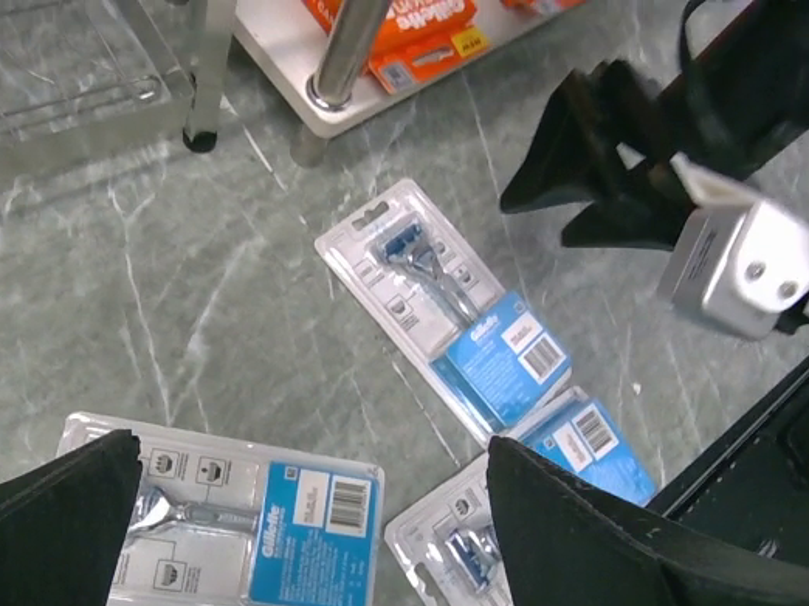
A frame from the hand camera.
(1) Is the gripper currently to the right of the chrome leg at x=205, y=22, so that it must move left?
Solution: Yes
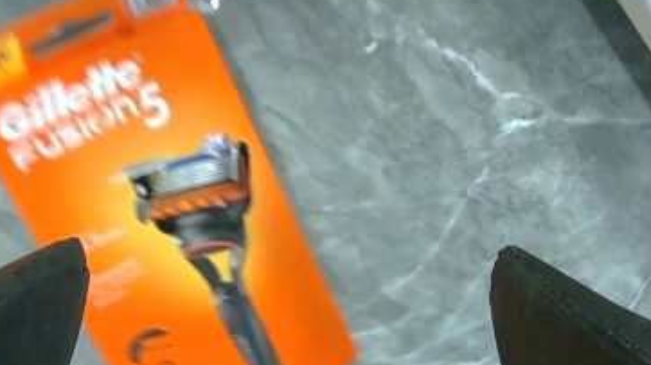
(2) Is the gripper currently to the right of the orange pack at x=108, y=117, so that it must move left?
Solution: Yes
